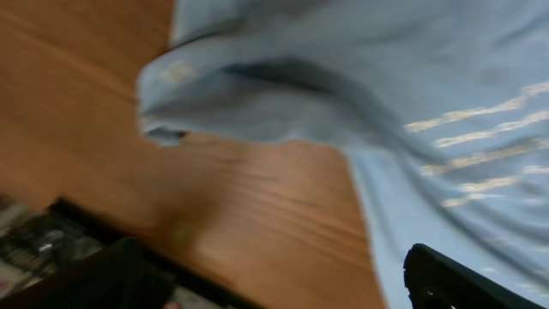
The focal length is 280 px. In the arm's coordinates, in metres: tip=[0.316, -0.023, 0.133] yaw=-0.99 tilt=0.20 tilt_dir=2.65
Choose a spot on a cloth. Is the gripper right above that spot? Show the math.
Cloth: at (401, 81)
Where the gripper would land: (307, 104)
Gap right in the image ≈ 0.064 m
Gap up in the image ≈ 0.023 m
Image right, in the arm's axes = (cos(yaw), sin(yaw)) = (cos(-0.99), sin(-0.99)) = (0.549, -0.836)
Image up, in the arm's axes = (-sin(yaw), cos(yaw)) = (0.836, 0.549)
Move = gap right × image right + gap up × image up = 0.064 × (0.549, -0.836) + 0.023 × (0.836, 0.549) = (0.054, -0.041) m
Target = tip + move = (0.316, -0.023) + (0.054, -0.041) = (0.370, -0.064) m
Distance to move = √(0.054² + (-0.041)²) = 0.068 m
Lined up (within 0.02 m)? 0.068 ≥ 0.02, so no
